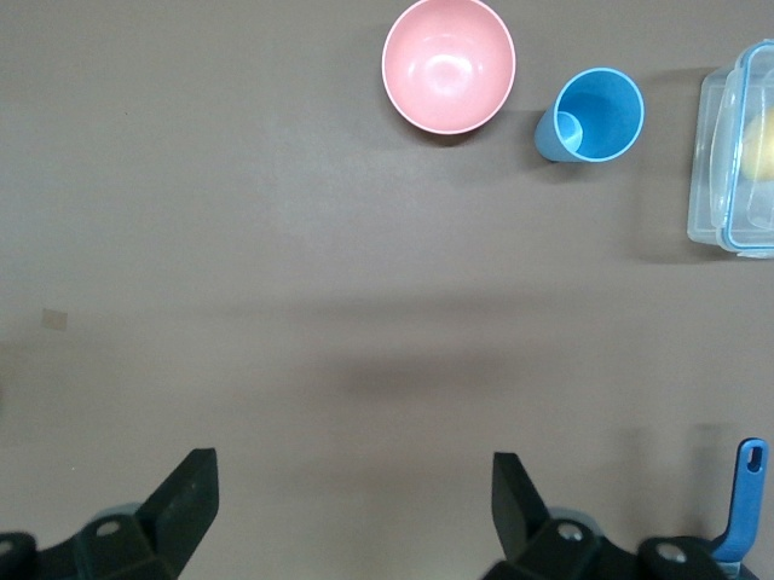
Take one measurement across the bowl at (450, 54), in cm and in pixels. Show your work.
True size ≈ 13.6 cm
Edges: (382, 67), (515, 67)
Size in the image = 515 - 382 = 133 px
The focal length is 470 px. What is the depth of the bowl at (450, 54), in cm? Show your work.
Depth = focal length × true size / size in the image = 470 × 13.6 / 133 = 48.1 cm
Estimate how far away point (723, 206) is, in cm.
47.3
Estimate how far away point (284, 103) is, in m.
0.526
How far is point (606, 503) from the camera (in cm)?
59.5
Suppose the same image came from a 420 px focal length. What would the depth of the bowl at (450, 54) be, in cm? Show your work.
Depth = focal length × true size / size in the image = 420 × 13.6 / 133 = 42.9 cm
